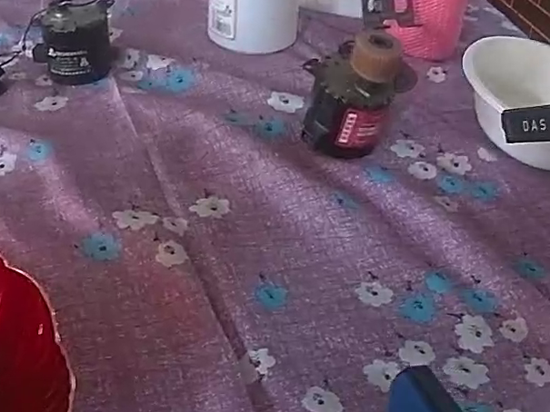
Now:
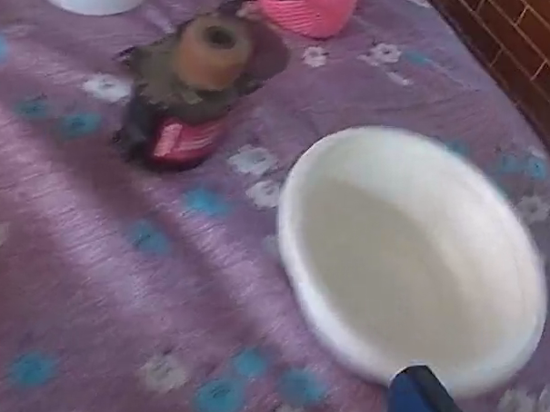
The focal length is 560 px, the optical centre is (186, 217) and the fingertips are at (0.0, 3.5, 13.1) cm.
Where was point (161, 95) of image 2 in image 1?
[341, 91]
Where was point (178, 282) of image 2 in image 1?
[374, 229]
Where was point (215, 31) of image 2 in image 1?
[375, 38]
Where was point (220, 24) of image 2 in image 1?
[377, 33]
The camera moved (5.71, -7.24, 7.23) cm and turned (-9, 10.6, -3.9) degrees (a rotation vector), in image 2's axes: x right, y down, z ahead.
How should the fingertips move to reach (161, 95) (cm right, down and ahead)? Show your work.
Same point in image 1: (341, 91)
Lens distortion: too large to triangulate
Depth ≈ 28.2 cm
Right of the camera = (x - centre x) * depth / focal length = (161 - 186) * 28.2 / 560 = -1.3 cm
Down from the camera = (y - centre y) * depth / focal length = (95 - 217) * 28.2 / 560 = -6.1 cm
Offset = (right, down, depth) - fingertips = (-1.3, -6.1, 28.2) - (0.0, 3.5, 13.1) = (-1.3, -9.6, 15.1) cm
If I closed now, would that point be between the fingertips? no
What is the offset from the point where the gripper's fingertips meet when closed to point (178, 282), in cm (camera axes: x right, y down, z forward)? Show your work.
Same point in image 1: (374, 229)
Lens distortion: small
Corrected for the turn = (374, 229) rotated by (9, -10.6, 3.9) degrees = (267, 151)
Disparity in y = 151 - 282 = -131 px
Pixels from centre = 151 - 217 = -66 px
Depth = (focal length * move down - pixels from centre * move ahead) / disparity = (560 * (-7.24) - (-66) * 7.23) / (-131) = (-4054.4 - (-477.18)) / (-131) = -3577.22 / (-131) = 27.3 cm
Right of the camera = (x - centre x) * depth / focal length = (178 - 186) * 27.3 / 560 = -0.4 cm
Down from the camera = (y - centre y) * depth / focal length = (282 - 217) * 27.3 / 560 = 3.2 cm
Offset = (right, down, depth) - fingertips = (-0.4, 3.2, 27.3) - (0.0, 3.5, 13.1) = (-0.4, -0.3, 14.2) cm
If I closed now, would that point be between the fingertips? no
